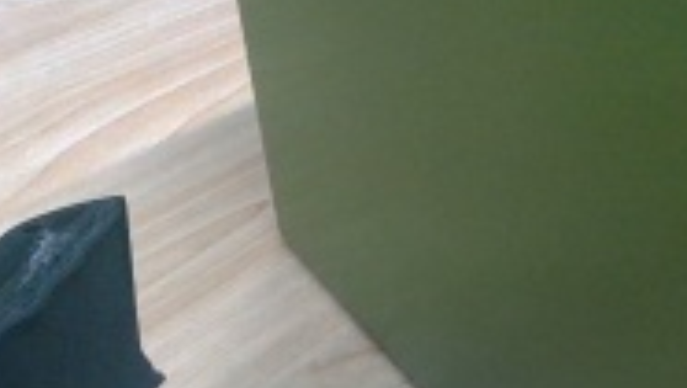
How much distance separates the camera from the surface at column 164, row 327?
21.2 cm

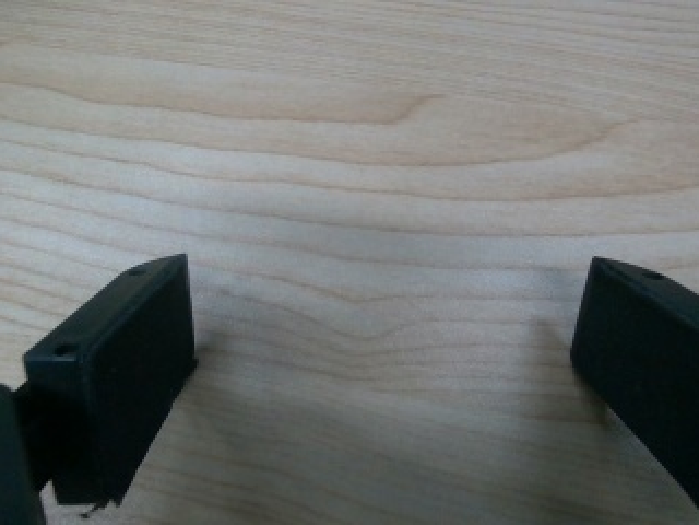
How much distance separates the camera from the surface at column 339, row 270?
11.1 cm

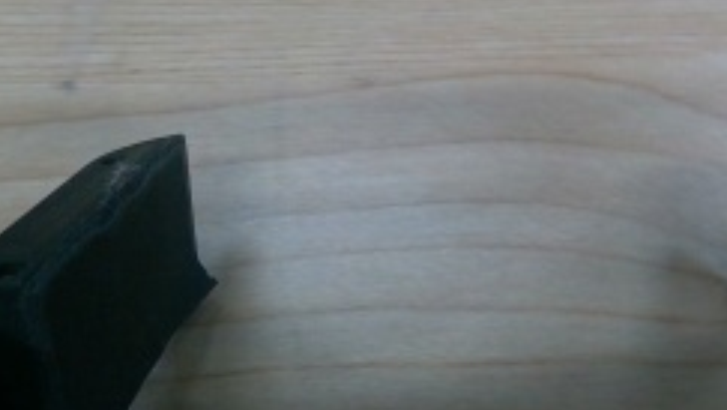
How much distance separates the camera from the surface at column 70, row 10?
13.1 cm

